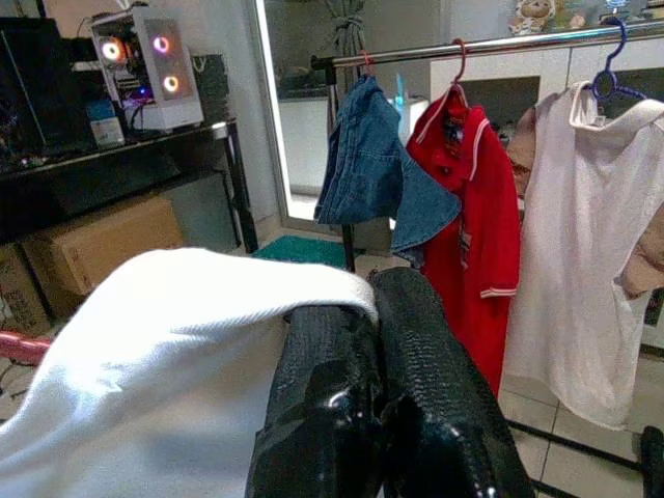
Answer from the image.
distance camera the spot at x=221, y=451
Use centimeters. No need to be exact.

Around 10 cm.

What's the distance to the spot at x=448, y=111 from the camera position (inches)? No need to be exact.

Around 29 in.

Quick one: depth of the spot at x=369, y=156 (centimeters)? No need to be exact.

Around 78 cm.

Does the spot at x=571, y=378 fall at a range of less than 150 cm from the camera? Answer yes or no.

Yes.

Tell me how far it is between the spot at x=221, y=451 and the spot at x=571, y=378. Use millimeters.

Around 817 mm.

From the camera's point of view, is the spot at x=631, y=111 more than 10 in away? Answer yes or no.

Yes.

